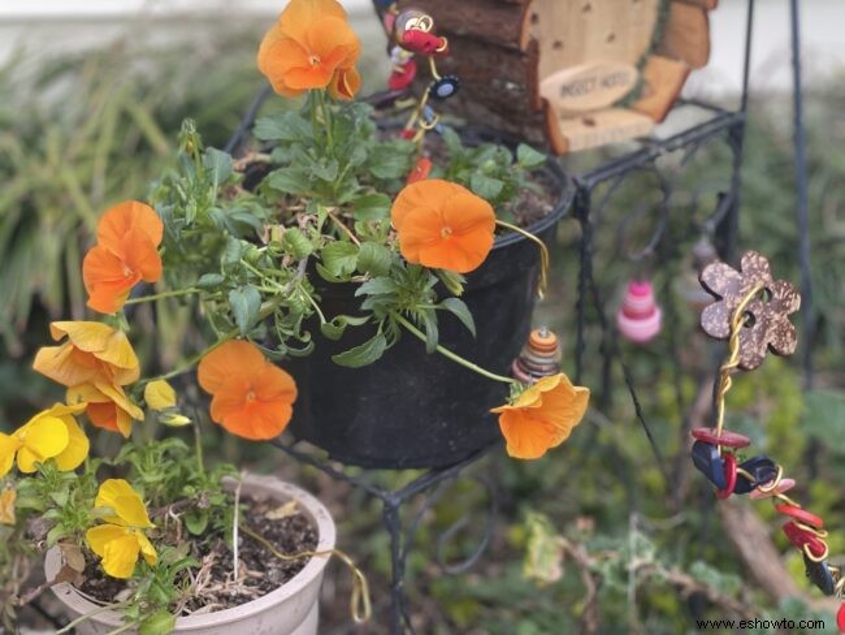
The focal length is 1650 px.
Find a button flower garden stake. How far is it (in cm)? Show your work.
Location: (746, 350)
Opposite edges: (731, 267), (840, 629)
Size in the image = √((840 − 731)² + (629 − 267)²) = 378 px
Real size ≈ 17.3 cm
Distance from the camera = focal length × real size / size in the image = 1650 × 17.3 / 378 = 75.5 cm
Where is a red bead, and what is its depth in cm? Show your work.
Location: (722, 437)
Opposite edges: (692, 432), (750, 443)
Size in the image = √((750 − 692)² + (443 − 432)²) = 59 px
Real size ≈ 2.7 cm
Distance from the camera = focal length × real size / size in the image = 1650 × 2.7 / 59 = 75.5 cm
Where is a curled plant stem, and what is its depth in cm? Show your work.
Location: (454, 354)
Opposite edges: (393, 316), (515, 384)
Size in the image = √((515 − 393)² + (384 − 316)²) = 140 px
Real size ≈ 6.6 cm
Distance from the camera = focal length × real size / size in the image = 1650 × 6.6 / 140 = 77.8 cm
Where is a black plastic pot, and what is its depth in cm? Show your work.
Location: (417, 379)
Opposite edges: (324, 449), (571, 202)
Size in the image = √((571 − 324)² + (449 − 202)²) = 349 px
Real size ≈ 17.9 cm
Distance from the camera = focal length × real size / size in the image = 1650 × 17.9 / 349 = 84.6 cm
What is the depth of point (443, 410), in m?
0.848
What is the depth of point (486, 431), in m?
0.877
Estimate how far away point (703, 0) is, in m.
0.939
